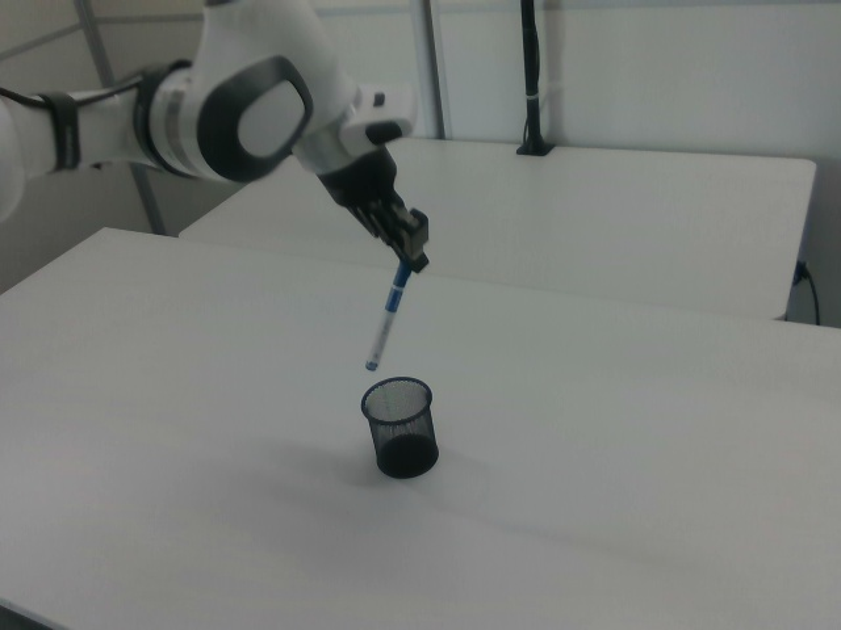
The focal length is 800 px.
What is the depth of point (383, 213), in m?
0.82
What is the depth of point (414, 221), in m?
0.81
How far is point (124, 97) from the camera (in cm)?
69.8
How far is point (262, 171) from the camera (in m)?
0.68
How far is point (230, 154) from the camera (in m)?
0.65
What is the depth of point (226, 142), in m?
0.64
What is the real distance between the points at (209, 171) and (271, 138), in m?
0.06
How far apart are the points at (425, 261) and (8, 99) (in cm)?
44.0
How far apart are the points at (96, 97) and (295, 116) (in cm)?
17.2
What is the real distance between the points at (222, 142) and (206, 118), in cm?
2.2
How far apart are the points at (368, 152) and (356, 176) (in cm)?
2.6
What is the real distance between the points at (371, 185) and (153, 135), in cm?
20.9
